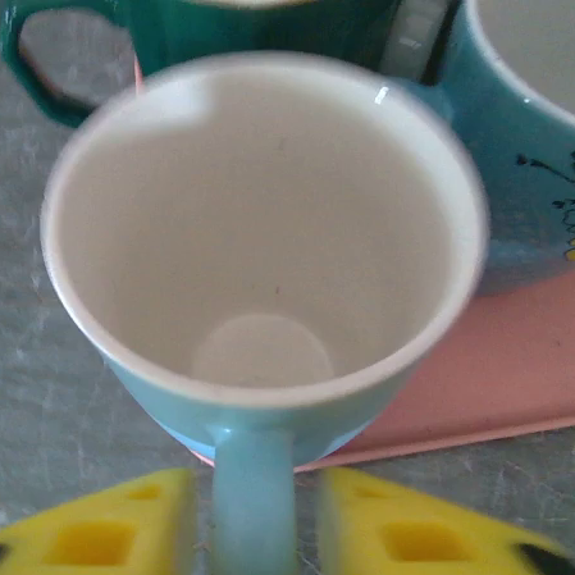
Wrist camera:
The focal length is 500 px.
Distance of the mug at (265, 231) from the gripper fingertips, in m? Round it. Approximately 0.07 m.
